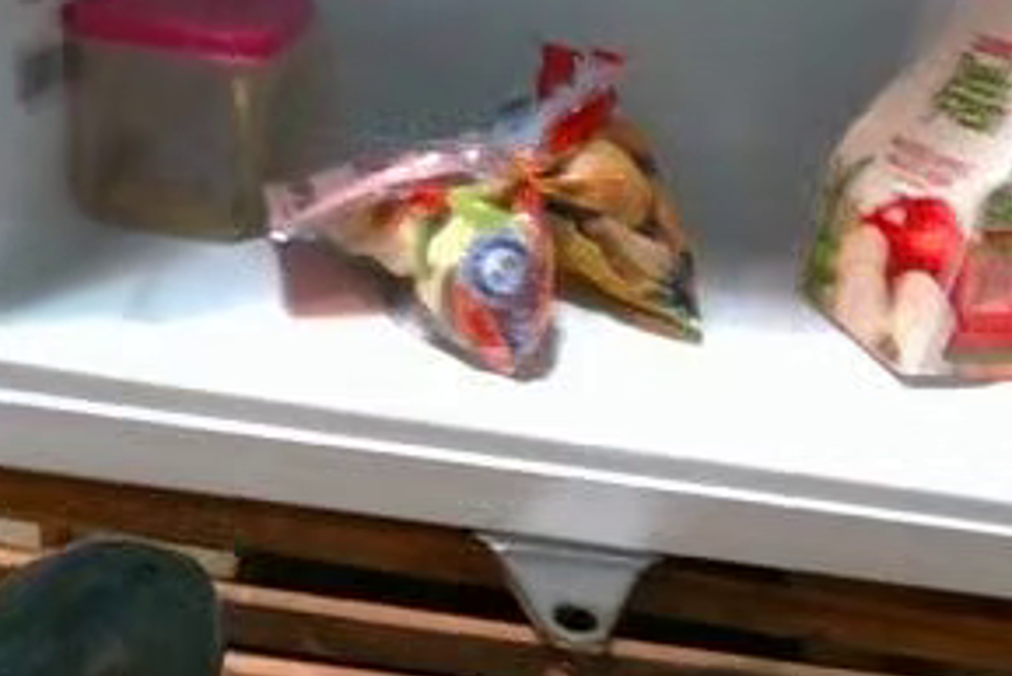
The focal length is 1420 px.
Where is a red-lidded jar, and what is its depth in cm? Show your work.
Location: (180, 99)
Opposite edges: (61, 79), (278, 116)
Size in the image = √((278 - 61)² + (116 - 79)²) = 220 px
True size ≈ 6.6 cm
Distance = focal length · true size / size in the image = 1420 · 6.6 / 220 = 42.6 cm
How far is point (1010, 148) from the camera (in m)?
0.424
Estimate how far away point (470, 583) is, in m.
0.412
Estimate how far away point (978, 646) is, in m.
0.422
